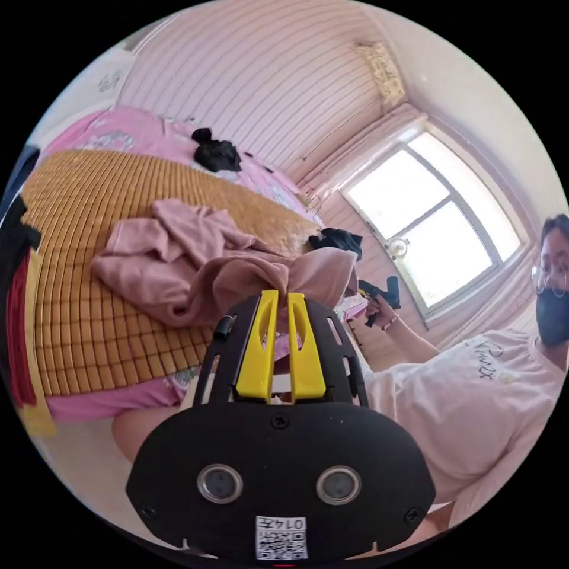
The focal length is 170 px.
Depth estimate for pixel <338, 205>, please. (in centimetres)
225.0 cm
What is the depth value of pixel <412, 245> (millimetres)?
1824 mm
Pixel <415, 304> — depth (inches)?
69.9 in
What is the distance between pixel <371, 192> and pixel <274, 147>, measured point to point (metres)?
1.537 m
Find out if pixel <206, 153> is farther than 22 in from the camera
yes
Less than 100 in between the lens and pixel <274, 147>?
yes
